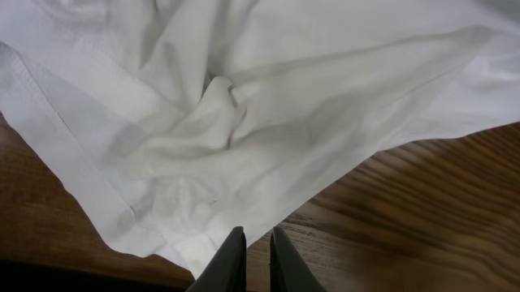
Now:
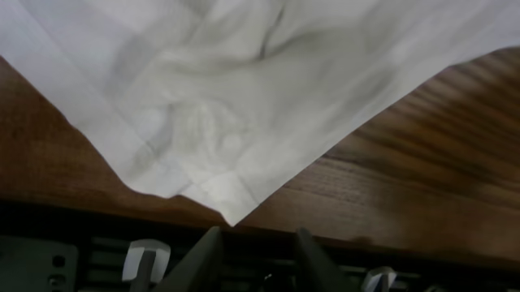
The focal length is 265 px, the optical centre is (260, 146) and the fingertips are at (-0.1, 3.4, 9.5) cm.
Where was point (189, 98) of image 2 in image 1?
[169, 174]
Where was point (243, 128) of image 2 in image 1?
[213, 199]
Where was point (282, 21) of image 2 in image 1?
[245, 120]
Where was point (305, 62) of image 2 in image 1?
[264, 148]
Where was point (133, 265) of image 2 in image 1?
out of view
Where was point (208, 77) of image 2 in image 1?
[186, 160]
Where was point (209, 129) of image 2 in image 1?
[184, 198]
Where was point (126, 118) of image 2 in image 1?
[115, 186]
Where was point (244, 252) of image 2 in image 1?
out of view
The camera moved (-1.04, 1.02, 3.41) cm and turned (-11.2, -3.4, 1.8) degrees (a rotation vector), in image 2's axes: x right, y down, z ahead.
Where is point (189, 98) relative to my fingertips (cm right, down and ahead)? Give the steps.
Same point in image 1: (169, 174)
Lens distortion: small
Without the rotation = (169, 174) rotated by (11.2, 3.4, -1.8) degrees = (187, 125)
Parallax in y = 125 - 98 = 27 px
Pixels from centre = 125 - 146 = -21 px
Depth = (focal length × move down - pixels from centre × move ahead) / parallax = (265 × 1.02 - (-21) × 3.41) / 27 = (270.3 - (-71.61)) / 27 = 341.91 / 27 = 12.7 cm
Right of the camera = (x - centre x) × depth / focal length = (189 - 260) × 12.7 / 265 = -3.4 cm
Down from the camera = (y - centre y) × depth / focal length = (98 - 146) × 12.7 / 265 = -2.3 cm
From the fingertips = (right, down, depth) - fingertips = (-3.4, -2.3, 12.7) - (-0.1, 3.4, 9.5) = (-3.3, -5.7, 3.2) cm
Between the fingers? no
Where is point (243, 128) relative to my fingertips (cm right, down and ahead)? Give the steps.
Same point in image 1: (213, 199)
Lens distortion: small
Without the rotation = (213, 199) rotated by (11.2, 3.4, -1.8) degrees = (231, 147)
Parallax in y = 147 - 128 = 19 px
Pixels from centre = 147 - 146 = 1 px
Depth = (focal length × move down - pixels from centre × move ahead) / parallax = (265 × 1.02 - 1 × 3.41) / 19 = (270.3 - 3.41) / 19 = 266.89 / 19 = 14.0 cm
Right of the camera = (x - centre x) × depth / focal length = (243 - 260) × 14.0 / 265 = -0.9 cm
Down from the camera = (y - centre y) × depth / focal length = (128 - 146) × 14.0 / 265 = -1.0 cm
From the fingertips = (right, down, depth) - fingertips = (-0.9, -1.0, 14.0) - (-0.1, 3.4, 9.5) = (-0.8, -4.4, 4.5) cm
Between the fingers? no
